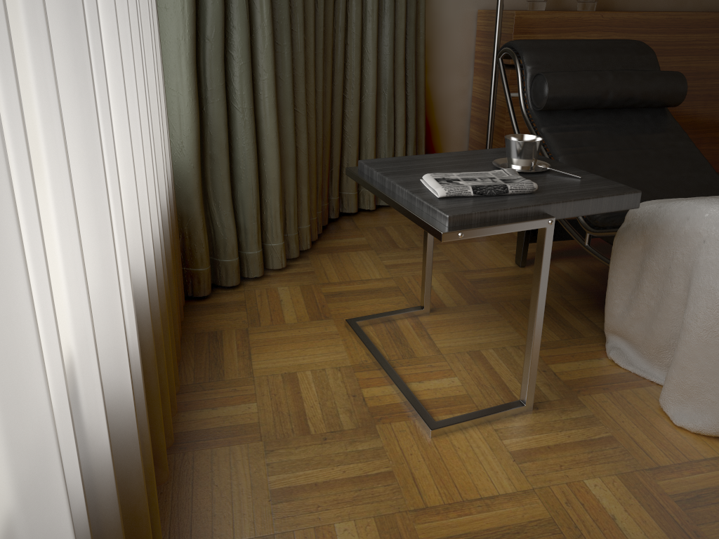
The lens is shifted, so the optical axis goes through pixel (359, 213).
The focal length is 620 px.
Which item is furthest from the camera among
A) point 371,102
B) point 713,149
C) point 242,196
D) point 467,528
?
point 713,149

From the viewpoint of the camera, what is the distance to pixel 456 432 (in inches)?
55.7

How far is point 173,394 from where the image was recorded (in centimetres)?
138

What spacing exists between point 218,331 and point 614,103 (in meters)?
1.55

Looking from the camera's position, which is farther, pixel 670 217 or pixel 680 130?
pixel 680 130

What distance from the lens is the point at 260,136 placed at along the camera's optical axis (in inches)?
81.6

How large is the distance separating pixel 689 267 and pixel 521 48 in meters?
1.12

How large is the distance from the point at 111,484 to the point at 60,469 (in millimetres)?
252

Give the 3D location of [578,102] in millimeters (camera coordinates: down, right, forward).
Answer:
(-387, 758, 2149)

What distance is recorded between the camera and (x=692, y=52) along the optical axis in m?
3.05

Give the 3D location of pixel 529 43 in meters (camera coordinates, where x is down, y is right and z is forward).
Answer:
(-0.63, 0.63, 2.30)

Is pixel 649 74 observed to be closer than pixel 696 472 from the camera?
No

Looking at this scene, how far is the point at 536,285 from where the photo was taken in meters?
1.39

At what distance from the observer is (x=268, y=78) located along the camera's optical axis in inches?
79.4

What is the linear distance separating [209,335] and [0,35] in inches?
57.5

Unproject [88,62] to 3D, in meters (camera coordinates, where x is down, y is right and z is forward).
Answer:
(-0.16, -0.28, 0.64)

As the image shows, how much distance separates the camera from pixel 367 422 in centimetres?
145

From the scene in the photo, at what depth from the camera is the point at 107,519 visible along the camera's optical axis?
68cm

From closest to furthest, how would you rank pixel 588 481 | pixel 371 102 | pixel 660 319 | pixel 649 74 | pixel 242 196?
1. pixel 588 481
2. pixel 660 319
3. pixel 242 196
4. pixel 649 74
5. pixel 371 102

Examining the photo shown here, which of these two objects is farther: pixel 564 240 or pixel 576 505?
pixel 564 240

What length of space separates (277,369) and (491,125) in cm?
148

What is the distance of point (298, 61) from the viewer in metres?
2.17

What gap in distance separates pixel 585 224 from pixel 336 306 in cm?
82
